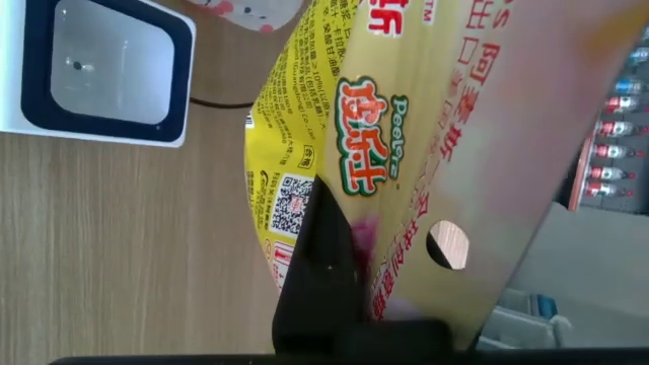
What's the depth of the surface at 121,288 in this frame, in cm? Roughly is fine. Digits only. 28
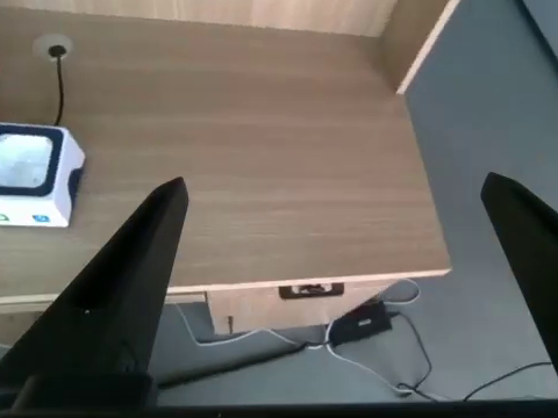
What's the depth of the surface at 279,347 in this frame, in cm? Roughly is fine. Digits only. 116
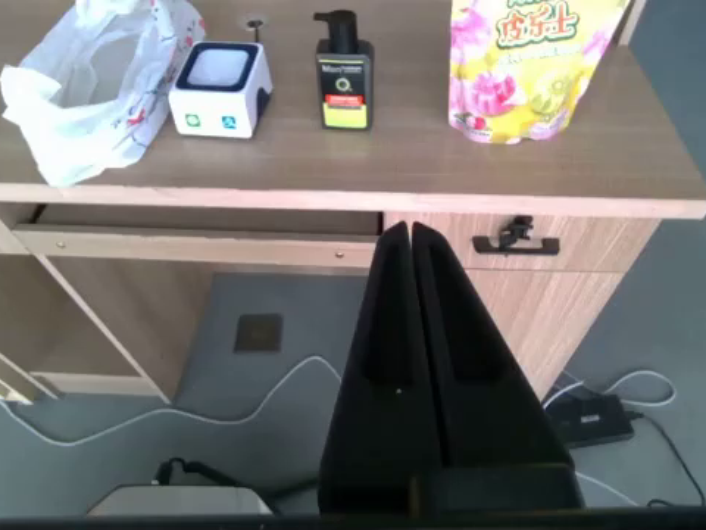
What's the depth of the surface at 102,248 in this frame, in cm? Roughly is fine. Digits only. 66
